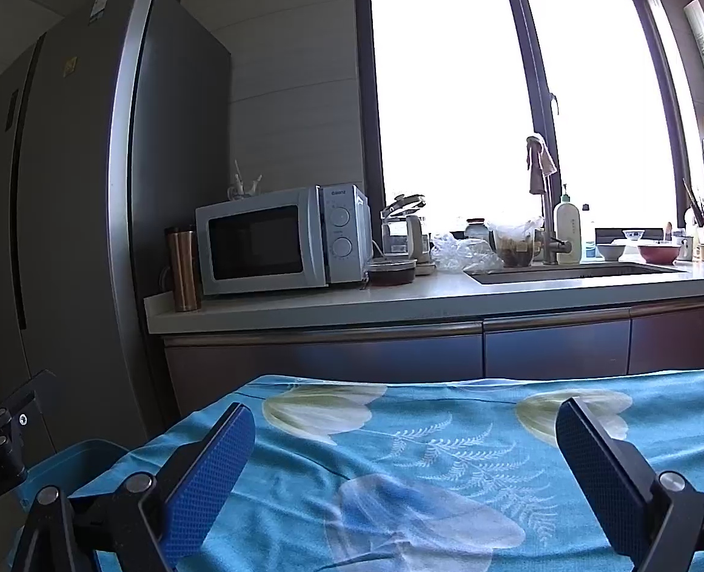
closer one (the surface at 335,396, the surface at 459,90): the surface at 335,396
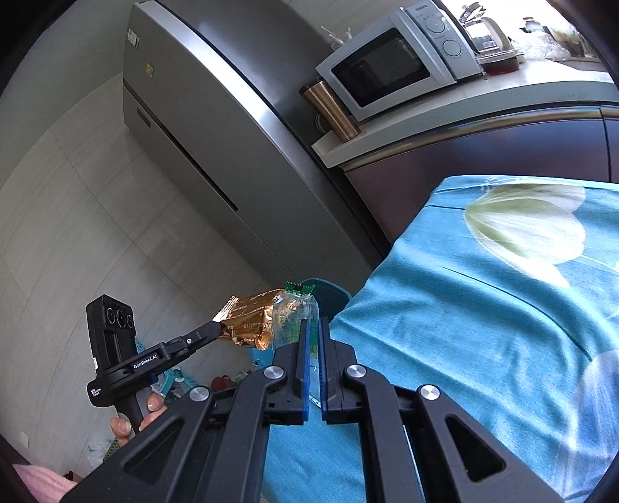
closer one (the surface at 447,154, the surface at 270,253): the surface at 447,154
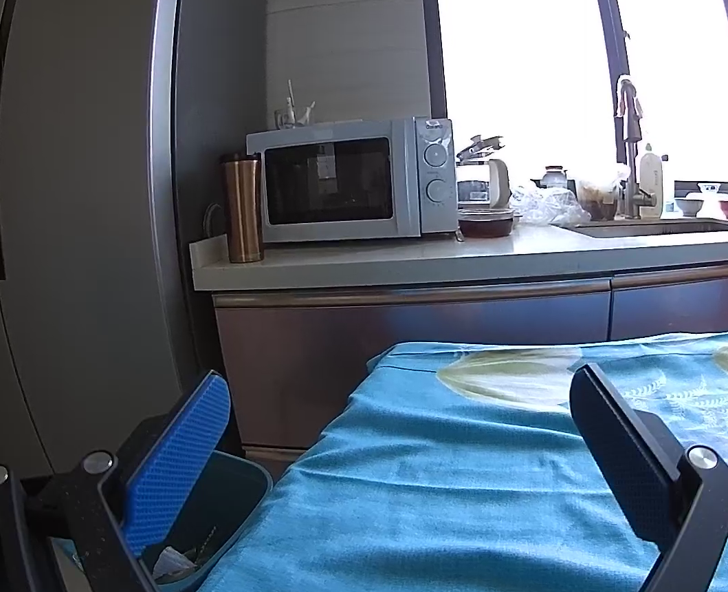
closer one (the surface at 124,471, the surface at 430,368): the surface at 124,471
